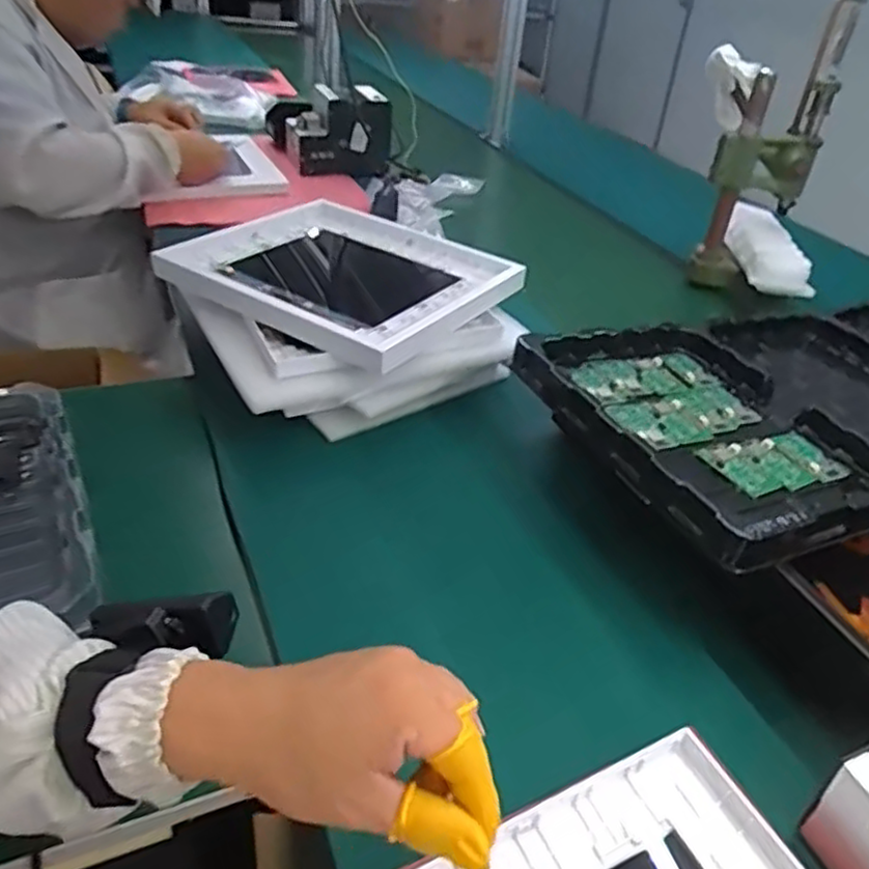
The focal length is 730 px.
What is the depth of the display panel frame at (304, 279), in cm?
84.7
